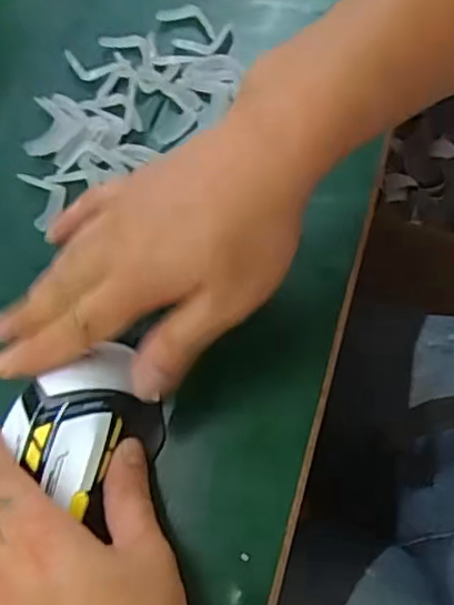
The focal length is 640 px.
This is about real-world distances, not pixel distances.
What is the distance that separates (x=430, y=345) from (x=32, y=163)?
0.31 meters

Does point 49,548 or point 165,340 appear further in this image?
point 165,340

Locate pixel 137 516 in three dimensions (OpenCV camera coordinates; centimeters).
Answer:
(-4.5, 10.7, 31.5)

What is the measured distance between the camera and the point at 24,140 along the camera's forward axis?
47.3 centimetres

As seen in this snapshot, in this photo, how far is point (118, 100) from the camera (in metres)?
0.48

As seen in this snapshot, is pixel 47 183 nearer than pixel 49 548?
No

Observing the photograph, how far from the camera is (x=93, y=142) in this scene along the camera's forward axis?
460 millimetres

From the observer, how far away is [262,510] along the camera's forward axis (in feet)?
1.09

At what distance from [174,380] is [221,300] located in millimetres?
49

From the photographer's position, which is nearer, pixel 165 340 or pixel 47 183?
pixel 165 340

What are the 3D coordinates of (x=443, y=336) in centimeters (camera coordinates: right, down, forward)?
(17.0, 2.7, 48.9)

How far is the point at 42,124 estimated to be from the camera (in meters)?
0.48

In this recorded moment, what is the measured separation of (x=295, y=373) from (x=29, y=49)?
33.1 centimetres

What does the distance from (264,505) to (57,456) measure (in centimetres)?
10.8

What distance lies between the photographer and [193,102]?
0.48 metres

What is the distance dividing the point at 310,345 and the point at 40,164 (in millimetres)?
214

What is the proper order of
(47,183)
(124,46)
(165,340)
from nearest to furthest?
(165,340) < (47,183) < (124,46)

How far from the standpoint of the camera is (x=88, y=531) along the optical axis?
0.969 ft

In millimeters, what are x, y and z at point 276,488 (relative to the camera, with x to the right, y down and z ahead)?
(27, 102, 338)

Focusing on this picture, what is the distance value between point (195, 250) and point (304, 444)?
123mm

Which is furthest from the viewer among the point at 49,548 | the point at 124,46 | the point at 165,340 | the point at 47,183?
the point at 124,46

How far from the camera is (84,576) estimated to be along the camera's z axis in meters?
0.28

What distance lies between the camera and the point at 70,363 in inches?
13.64
